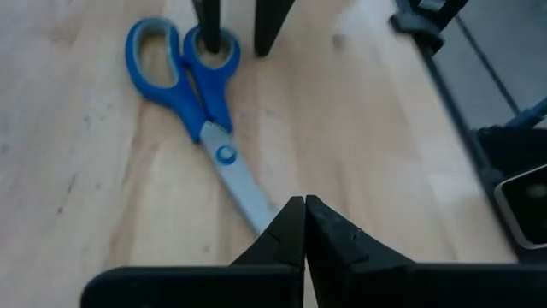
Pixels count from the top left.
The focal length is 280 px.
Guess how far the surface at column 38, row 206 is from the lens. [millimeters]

around 124mm

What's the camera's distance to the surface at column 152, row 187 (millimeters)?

around 141mm

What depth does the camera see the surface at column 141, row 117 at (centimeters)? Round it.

around 16cm

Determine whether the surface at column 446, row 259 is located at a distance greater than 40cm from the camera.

no

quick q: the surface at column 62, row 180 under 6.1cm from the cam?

no

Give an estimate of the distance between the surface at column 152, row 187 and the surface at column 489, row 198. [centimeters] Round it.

around 22cm

